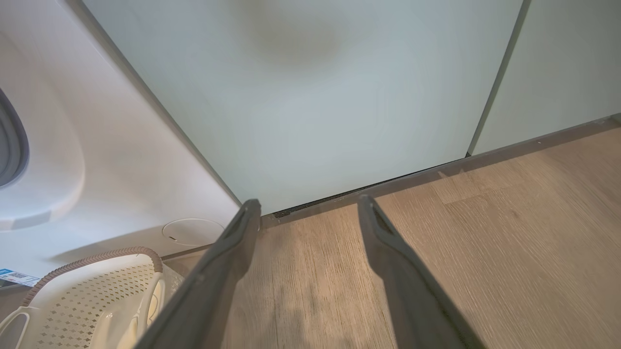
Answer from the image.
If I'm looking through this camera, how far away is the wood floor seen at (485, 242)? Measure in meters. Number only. 0.422
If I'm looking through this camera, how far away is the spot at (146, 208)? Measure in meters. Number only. 0.376
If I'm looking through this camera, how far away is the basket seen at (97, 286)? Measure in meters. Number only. 0.447
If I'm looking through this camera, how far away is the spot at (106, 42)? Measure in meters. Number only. 0.200
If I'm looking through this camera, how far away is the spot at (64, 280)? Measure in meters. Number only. 0.411
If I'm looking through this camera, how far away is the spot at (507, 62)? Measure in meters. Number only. 0.293
